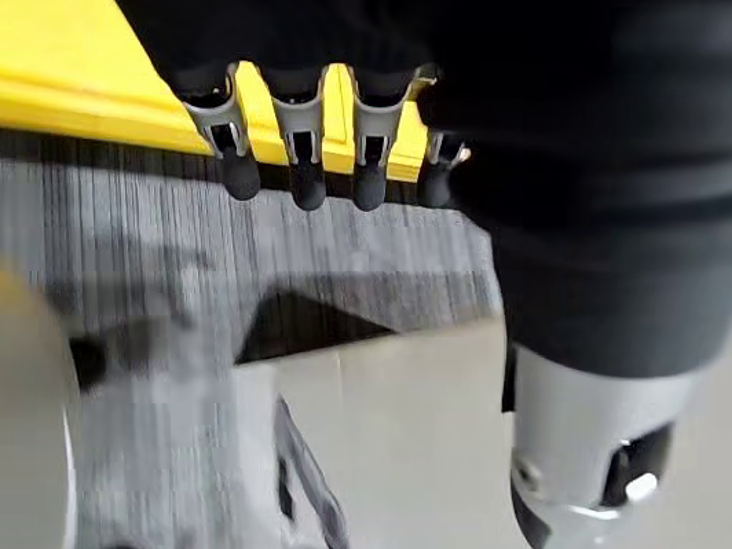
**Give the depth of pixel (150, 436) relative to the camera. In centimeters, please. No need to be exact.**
Depth: 49 cm.

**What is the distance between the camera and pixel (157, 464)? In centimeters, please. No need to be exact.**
Roughly 49 cm from the viewpoint.

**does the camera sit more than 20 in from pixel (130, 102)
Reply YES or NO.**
NO

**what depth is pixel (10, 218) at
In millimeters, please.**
Depth: 477 mm.

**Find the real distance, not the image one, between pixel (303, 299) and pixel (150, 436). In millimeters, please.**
272 mm or so.

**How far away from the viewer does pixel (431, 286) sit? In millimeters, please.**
Maybe 756 mm.

